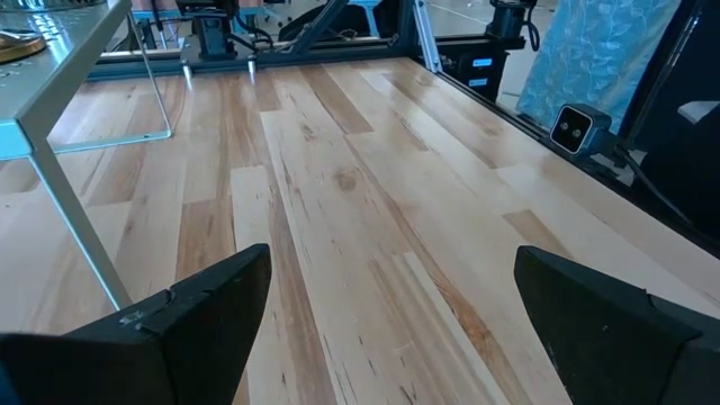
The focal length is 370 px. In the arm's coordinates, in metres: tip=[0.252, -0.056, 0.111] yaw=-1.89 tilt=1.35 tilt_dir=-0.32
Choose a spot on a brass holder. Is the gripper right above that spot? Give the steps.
Brass holder: pixel (20, 41)
Where the gripper would land: below the image
Offset right in the image ≈ -0.172 m
Offset up in the image ≈ 0.101 m
Image right, in the arm's axes = (cos(yaw), sin(yaw)) = (cos(-1.89), sin(-1.89)) = (-0.314, -0.949)
Image up, in the arm's axes = (-sin(yaw), cos(yaw)) = (0.949, -0.314)
Move = offset right × image right + offset up × image up = -0.172 × (-0.314, -0.949) + 0.101 × (0.949, -0.314) = (0.150, 0.132) m
Target = tip + move = (0.252, -0.056) + (0.150, 0.132) = (0.402, 0.076) m
Distance to move = √(0.150² + 0.132²) = 0.200 m
Lined up (within 0.02 m)? 0.200 ≥ 0.02, so no
